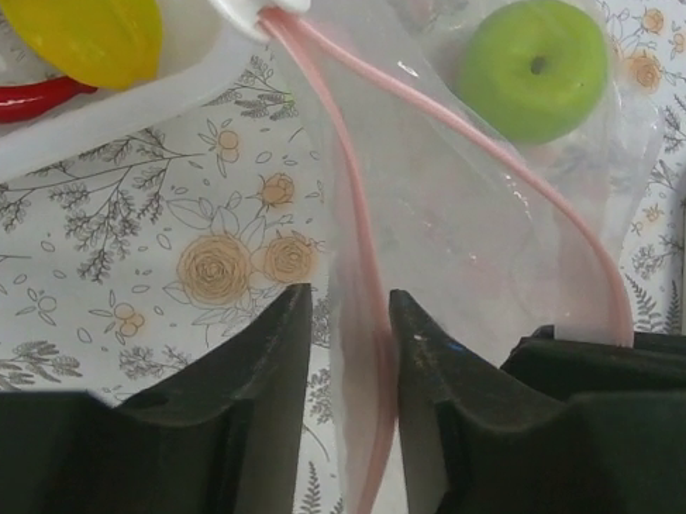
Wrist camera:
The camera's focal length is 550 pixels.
[request] Depth of pixel column 289, row 141 from the viewer? Measure in millimeters.
[reply] About 313 millimeters.
[request] How far back from the lens is pixel column 44, row 340? Measure in millimeters.
[reply] About 284 millimeters.
[request] From where the camera stands, is pixel column 113, row 52 or pixel column 293, row 279 closer?
[reply] Pixel column 113, row 52.
[request] please estimate depth for pixel column 75, row 86
Measure in millimeters.
[reply] About 267 millimeters.
[request] What's the distance from my viewpoint to pixel column 175, row 179? Measure in millimeters.
[reply] About 297 millimeters.
